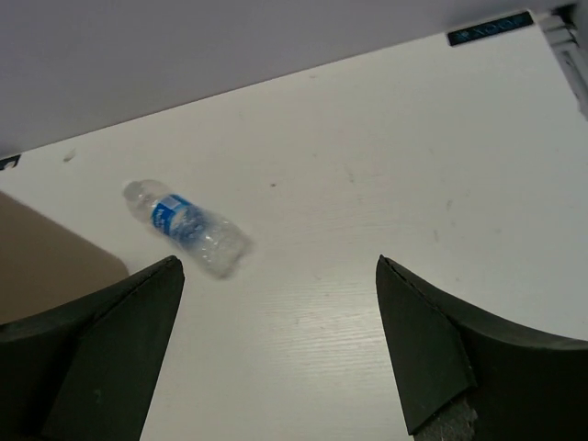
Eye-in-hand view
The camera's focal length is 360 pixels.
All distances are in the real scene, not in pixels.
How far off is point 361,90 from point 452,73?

Around 12.7 cm.

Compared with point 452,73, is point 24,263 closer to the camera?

Yes.

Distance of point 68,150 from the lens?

Around 72.3 cm.

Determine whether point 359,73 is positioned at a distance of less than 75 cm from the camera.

Yes.

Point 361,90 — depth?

Around 53.8 cm.

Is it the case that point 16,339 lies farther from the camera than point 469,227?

No.

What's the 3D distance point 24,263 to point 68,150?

Around 43.6 cm.

